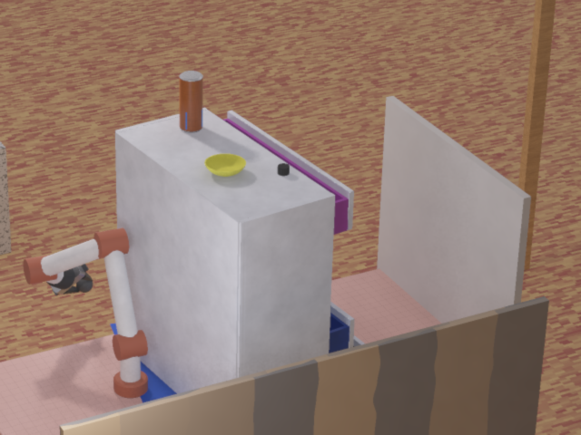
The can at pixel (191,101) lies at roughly 4.21 metres from the camera.
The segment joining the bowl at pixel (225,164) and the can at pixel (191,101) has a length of 0.20 metres.
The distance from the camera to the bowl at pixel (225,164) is 4.10 metres.
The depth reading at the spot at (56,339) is 5.84 metres.
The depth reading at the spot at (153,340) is 4.34 metres.
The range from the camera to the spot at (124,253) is 4.27 metres.
